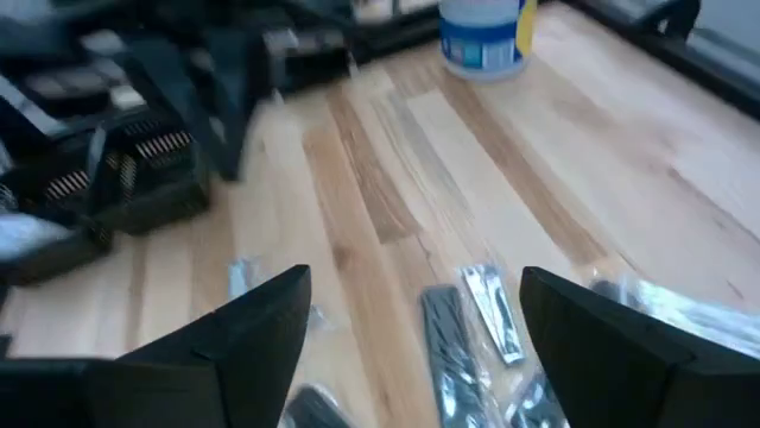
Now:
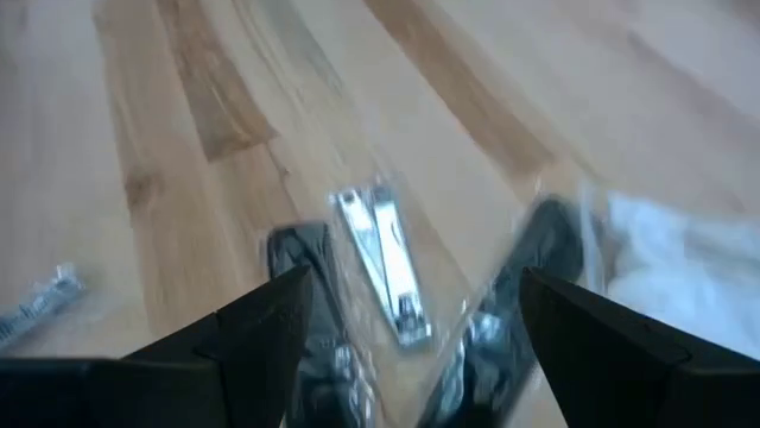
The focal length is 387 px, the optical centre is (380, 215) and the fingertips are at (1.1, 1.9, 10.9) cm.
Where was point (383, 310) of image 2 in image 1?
[494, 341]
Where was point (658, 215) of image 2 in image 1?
[674, 296]
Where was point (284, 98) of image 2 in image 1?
[426, 204]
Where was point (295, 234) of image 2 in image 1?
[437, 292]
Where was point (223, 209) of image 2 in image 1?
[392, 274]
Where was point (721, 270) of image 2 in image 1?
[714, 335]
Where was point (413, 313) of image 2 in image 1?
[513, 343]
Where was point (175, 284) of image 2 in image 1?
[367, 318]
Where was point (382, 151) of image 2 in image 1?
[490, 242]
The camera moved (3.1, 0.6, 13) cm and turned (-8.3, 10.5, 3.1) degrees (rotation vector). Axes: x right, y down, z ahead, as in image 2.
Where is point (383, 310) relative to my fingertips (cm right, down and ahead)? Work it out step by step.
Same point in image 1: (494, 341)
Lens distortion: small, but the shift is too small to rely on once the turn is undone
Estimated depth ≈ 16.2 cm
Right of the camera = (x - centre x) · depth / focal length = (383 - 380) · 16.2 / 387 = 0.1 cm
Down from the camera = (y - centre y) · depth / focal length = (310 - 215) · 16.2 / 387 = 4.0 cm
Offset = (right, down, depth) - fingertips = (0.1, 4.0, 16.2) - (1.1, 1.9, 10.9) = (-1.0, 2.1, 5.3) cm
Between the fingers? no
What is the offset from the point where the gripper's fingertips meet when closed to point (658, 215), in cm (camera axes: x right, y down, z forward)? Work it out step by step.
Same point in image 1: (674, 296)
Lens distortion: small
Corrected for the turn = (674, 296) rotated by (8.3, -10.5, -3.1) degrees = (573, 221)
Parallax in x = 573 - 658 = -85 px
Pixels from centre = 573 - 380 = 193 px
Depth = (focal length · move right - pixels from centre · move ahead) / parallax = (387 · 3.1 - 193 · 13) / (-85) = (1199.7 - 2509) / (-85) = -1309.3 / (-85) = 15.4 cm
Right of the camera = (x - centre x) · depth / focal length = (658 - 380) · 15.4 / 387 = 11.1 cm
Down from the camera = (y - centre y) · depth / focal length = (215 - 215) · 15.4 / 387 = 0.0 cm
Offset = (right, down, depth) - fingertips = (11.1, 0.0, 15.4) - (1.1, 1.9, 10.9) = (10.0, -1.9, 4.5) cm
Between the fingers? no
